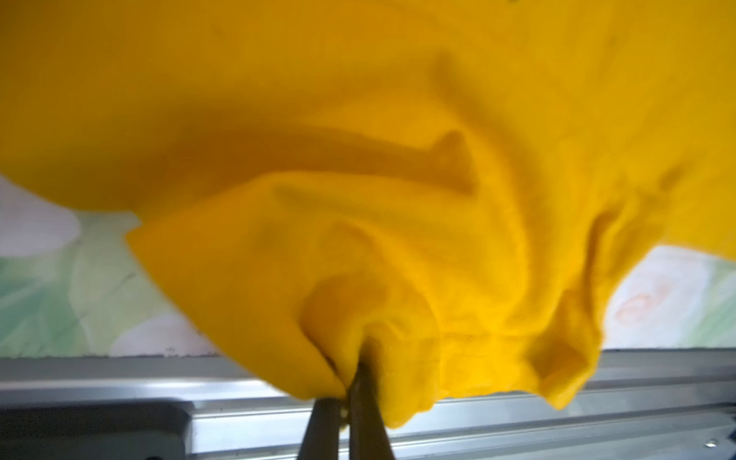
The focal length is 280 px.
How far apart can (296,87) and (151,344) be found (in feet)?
0.283

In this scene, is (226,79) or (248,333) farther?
(248,333)

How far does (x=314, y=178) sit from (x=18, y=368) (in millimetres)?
104

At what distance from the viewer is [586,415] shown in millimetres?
192

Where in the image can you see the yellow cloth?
(388,263)

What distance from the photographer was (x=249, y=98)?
0.214 ft

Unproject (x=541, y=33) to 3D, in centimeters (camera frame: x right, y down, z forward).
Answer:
(4.6, -4.9, 7.8)

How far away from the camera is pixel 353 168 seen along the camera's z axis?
7.7 cm

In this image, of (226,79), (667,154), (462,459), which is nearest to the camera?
(226,79)

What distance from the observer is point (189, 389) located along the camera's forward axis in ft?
0.310

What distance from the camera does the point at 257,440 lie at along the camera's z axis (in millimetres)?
117

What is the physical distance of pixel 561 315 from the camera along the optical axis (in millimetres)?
128

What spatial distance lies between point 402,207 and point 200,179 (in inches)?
2.13

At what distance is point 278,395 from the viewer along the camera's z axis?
0.108 metres

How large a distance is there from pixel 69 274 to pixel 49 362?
0.033m

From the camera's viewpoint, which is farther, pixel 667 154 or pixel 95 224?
pixel 667 154

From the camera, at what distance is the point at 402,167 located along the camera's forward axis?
0.081m

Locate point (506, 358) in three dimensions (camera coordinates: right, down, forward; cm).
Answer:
(5.9, 5.2, 13.0)
